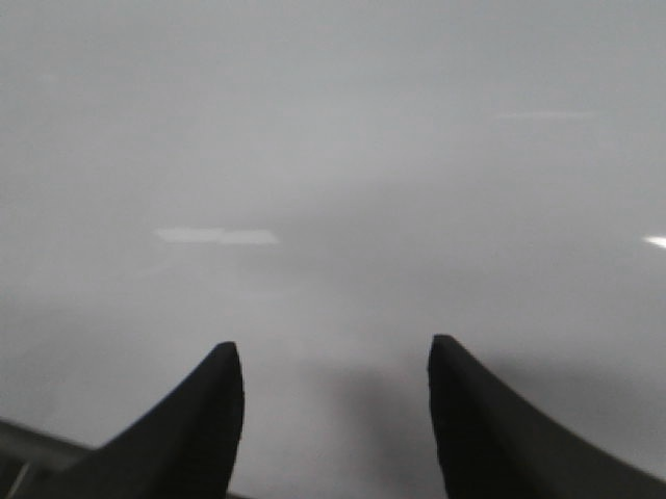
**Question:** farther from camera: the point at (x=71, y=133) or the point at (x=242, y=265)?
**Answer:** The point at (x=71, y=133).

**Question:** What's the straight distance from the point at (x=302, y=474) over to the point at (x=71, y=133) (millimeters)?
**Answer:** 203 mm.

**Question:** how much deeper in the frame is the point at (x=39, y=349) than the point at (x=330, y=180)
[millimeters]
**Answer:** 52 mm.

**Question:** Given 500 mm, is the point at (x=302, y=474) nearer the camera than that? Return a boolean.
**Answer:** True

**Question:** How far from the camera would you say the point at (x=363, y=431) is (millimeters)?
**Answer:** 198 mm.

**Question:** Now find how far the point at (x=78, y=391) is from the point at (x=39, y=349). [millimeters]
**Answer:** 31 mm.

